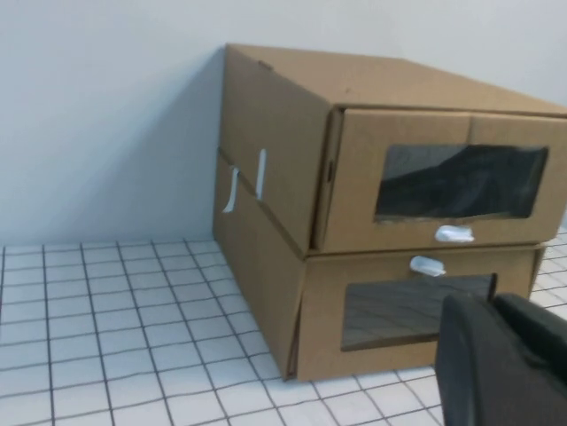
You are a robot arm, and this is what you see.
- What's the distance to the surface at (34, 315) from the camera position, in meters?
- 0.603 m
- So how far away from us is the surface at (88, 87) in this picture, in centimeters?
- 68.2 cm
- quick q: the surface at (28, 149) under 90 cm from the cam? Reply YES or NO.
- YES
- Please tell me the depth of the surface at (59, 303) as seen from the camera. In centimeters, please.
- 62.7 cm
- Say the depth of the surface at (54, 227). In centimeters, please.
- 74.7 cm
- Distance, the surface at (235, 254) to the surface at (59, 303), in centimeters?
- 21.5 cm
